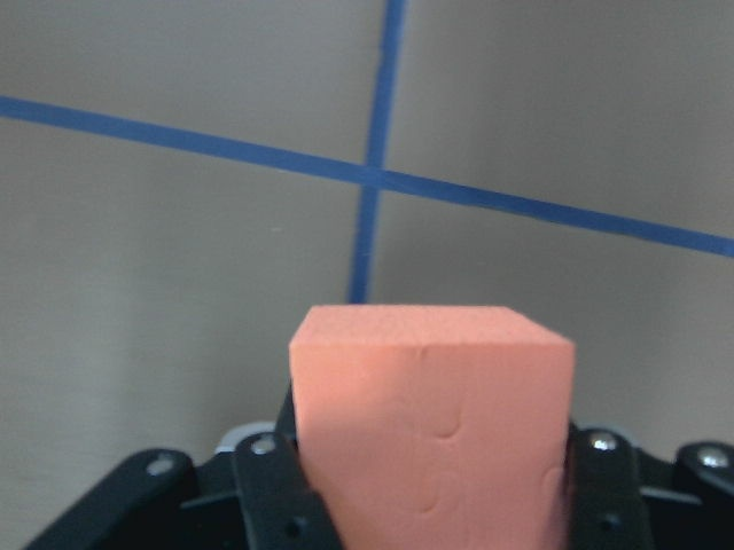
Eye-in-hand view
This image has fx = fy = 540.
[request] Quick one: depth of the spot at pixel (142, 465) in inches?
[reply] 4.1
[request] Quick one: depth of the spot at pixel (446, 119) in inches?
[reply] 10.2
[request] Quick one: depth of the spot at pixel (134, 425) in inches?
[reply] 9.8
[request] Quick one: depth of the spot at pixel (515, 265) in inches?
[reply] 10.4
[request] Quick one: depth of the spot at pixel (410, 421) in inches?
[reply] 4.1
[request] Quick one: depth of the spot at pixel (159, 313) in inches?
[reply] 9.8
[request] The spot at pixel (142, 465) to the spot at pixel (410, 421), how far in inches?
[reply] 2.1
